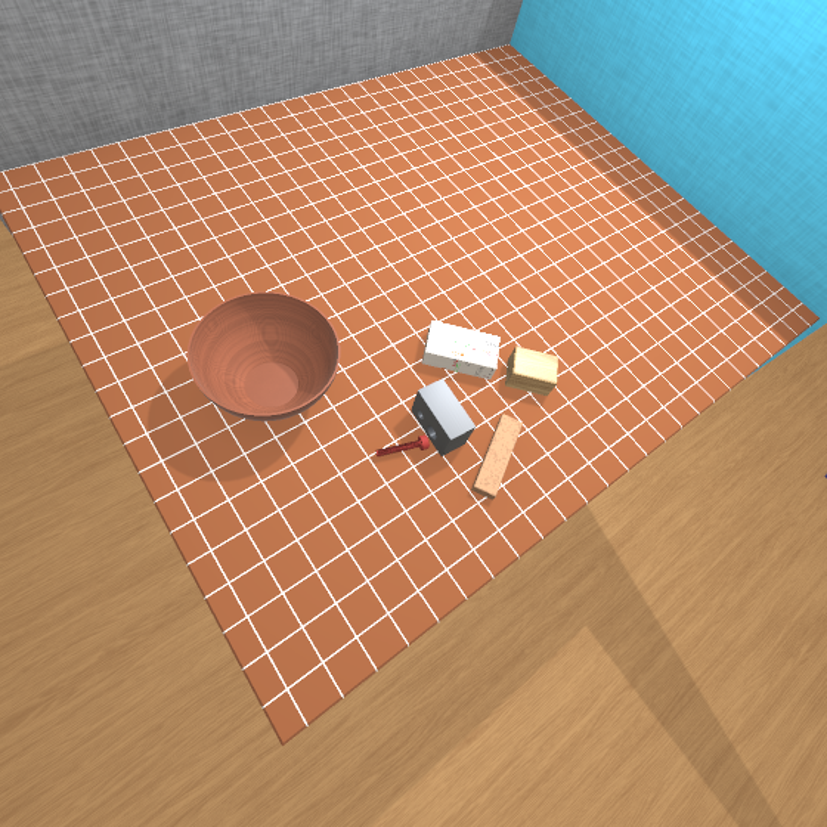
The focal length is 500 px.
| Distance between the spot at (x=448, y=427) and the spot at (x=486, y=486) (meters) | 0.074 |
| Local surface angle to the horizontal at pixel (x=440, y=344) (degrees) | 0 |
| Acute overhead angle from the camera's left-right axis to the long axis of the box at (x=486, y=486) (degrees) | 66 |
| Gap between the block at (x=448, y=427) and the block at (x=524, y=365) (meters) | 0.084 |
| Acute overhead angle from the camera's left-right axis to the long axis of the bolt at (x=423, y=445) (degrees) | 18 |
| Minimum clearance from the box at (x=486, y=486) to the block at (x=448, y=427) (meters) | 0.024 |
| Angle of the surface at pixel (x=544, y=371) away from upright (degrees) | 89 |
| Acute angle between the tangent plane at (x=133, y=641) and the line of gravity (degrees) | 90 |
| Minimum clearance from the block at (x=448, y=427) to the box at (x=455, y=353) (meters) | 0.042 |
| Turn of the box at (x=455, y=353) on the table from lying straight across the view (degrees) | 10 |
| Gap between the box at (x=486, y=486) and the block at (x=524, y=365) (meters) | 0.043 |
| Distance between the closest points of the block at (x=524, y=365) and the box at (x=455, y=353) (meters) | 0.018 |
